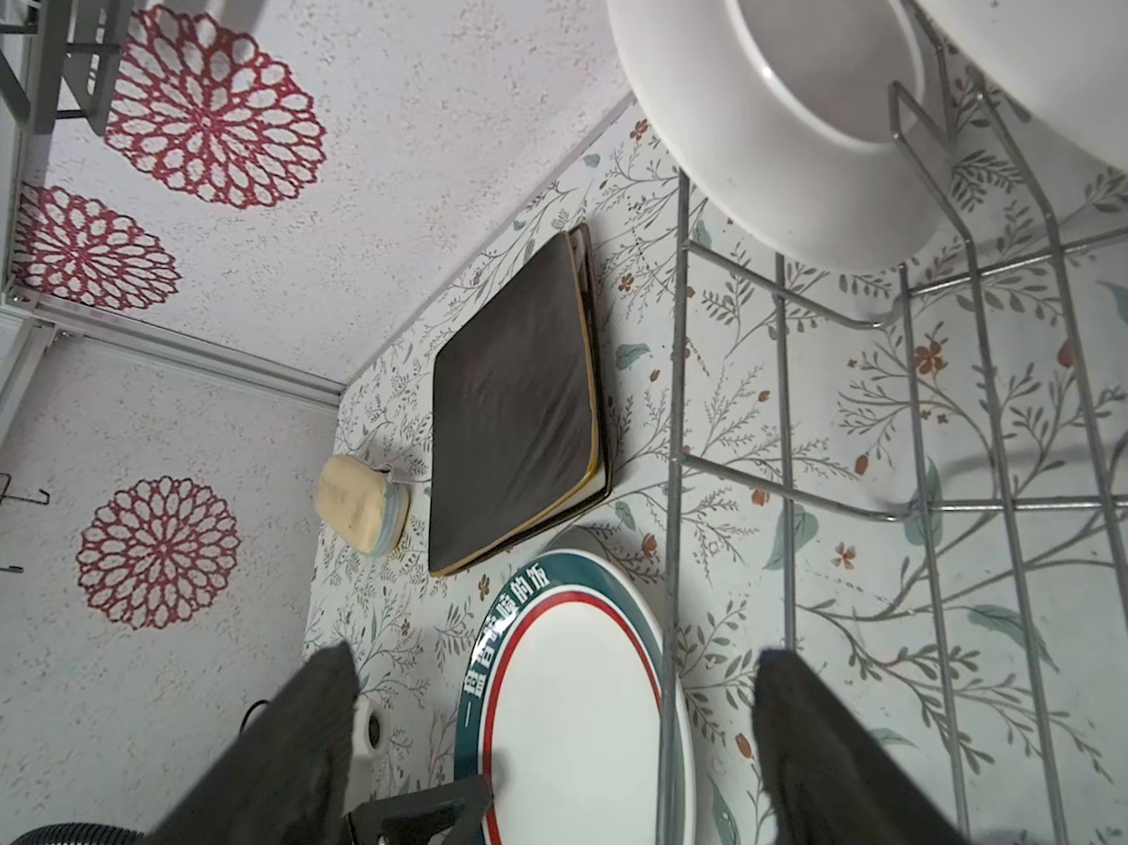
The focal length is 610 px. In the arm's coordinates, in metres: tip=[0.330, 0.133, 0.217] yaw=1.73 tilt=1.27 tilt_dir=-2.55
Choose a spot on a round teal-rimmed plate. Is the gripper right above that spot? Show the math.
Round teal-rimmed plate: pixel (559, 690)
Where the gripper would land: (1042, 722)
Gap right in the image ≈ -0.248 m
Gap up in the image ≈ 0.028 m
Image right, in the arm's axes = (cos(yaw), sin(yaw)) = (cos(1.73), sin(1.73)) = (-0.159, 0.987)
Image up, in the arm's axes = (-sin(yaw), cos(yaw)) = (-0.987, -0.159)
Move = gap right * image right + gap up * image up = -0.248 * (-0.159, 0.987) + 0.028 * (-0.987, -0.159) = (0.012, -0.249) m
Target = tip + move = (0.330, 0.133) + (0.012, -0.249) = (0.342, -0.116) m
Length of the move = sqrt(0.012^2 + (-0.249)^2) = 0.249 m
Lined up (within 0.02 m)? 0.249 >= 0.02, so no
